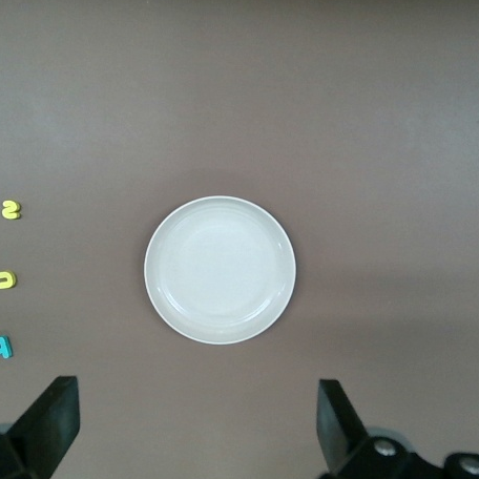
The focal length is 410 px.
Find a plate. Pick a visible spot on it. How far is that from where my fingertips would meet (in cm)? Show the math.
Where the fingertips would meet: pixel (201, 388), depth ≈ 16.4 cm
Plate: pixel (220, 262), depth ≈ 54.9 cm
Forward = object depth − fingertip depth = 54.9 − 16.4 = 38.5 cm
Right of the fingertips ≈ -0.1 cm
Down from the fingertips ≈ -3.0 cm
Distance = √(forward² + right² + down²) = √(38.5² + (-0.1)² + (-3.0)²) = 38.6 cm
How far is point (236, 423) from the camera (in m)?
0.585
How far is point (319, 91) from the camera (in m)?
0.524
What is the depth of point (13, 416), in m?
0.590
